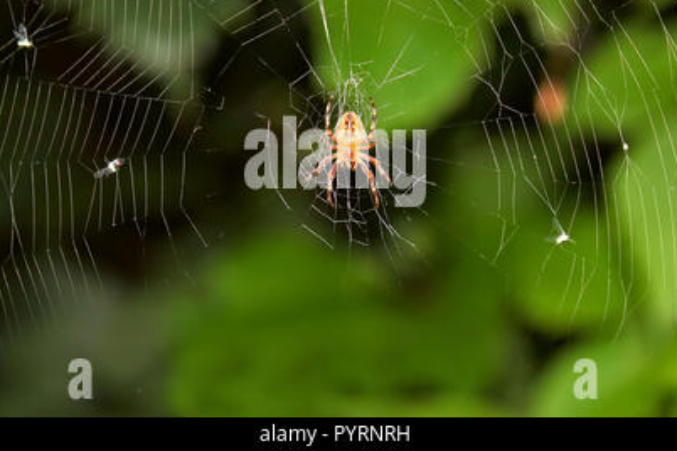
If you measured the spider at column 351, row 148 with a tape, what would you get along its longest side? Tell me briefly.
About 2.5 cm.
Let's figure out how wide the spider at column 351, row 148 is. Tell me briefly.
I'd estimate 1.4 cm.
